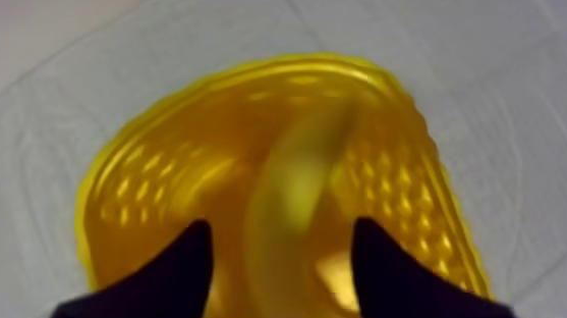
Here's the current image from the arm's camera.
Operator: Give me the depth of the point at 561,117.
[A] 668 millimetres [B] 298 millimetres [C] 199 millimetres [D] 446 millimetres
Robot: B
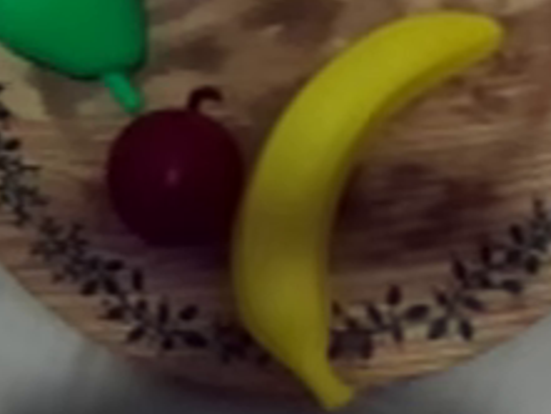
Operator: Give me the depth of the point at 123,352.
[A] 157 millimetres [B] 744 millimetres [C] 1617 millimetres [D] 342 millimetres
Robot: D
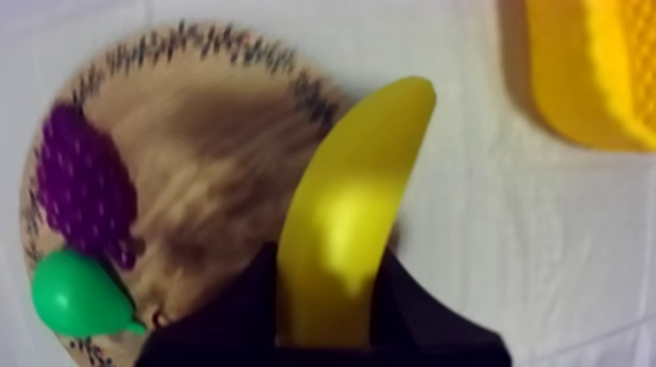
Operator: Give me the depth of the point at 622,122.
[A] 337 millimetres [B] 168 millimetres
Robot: B
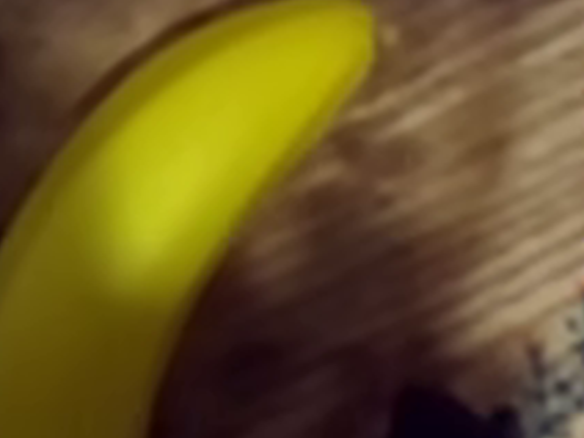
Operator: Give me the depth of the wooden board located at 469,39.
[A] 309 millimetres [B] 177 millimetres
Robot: B
